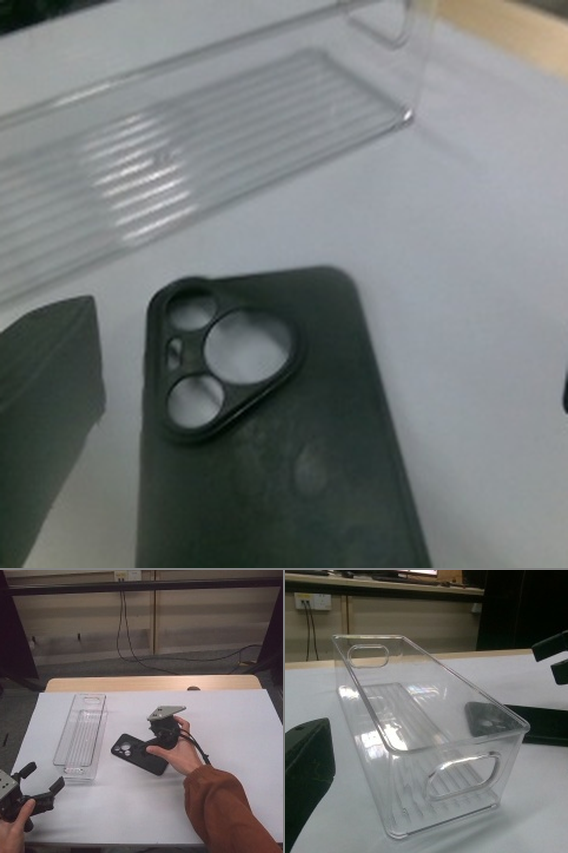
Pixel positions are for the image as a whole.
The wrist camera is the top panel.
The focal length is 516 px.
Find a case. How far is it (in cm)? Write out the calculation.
Location: (275, 427)
Endpoints: (143, 417), (389, 417)
Size in the image = 389 − 143 = 246 px
True size ≈ 7.5 cm
Distance from the camera = focal length × true size / size in the image = 516 × 7.5 / 246 = 15.7 cm
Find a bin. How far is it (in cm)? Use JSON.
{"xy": [105, 167], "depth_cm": 25.4}
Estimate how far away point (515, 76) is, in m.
0.29
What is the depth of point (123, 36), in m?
0.35
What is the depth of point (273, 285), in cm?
18.8
